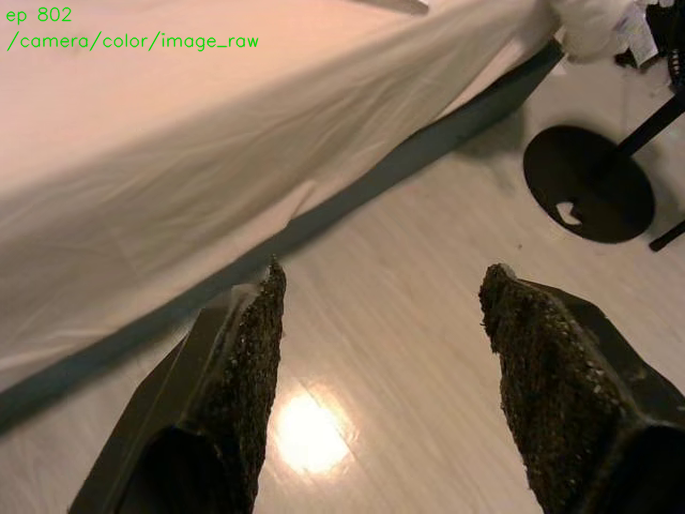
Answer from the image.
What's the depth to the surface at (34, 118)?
~0.365 m
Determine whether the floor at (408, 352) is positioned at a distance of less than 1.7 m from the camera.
yes
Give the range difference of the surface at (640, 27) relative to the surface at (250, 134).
~0.199 m
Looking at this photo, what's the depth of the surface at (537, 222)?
~0.938 m
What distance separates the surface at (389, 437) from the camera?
~0.704 m
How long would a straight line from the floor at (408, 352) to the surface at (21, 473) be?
~0.592 m
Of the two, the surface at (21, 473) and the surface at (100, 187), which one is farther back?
the surface at (21, 473)
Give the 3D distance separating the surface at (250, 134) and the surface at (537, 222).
~0.708 m
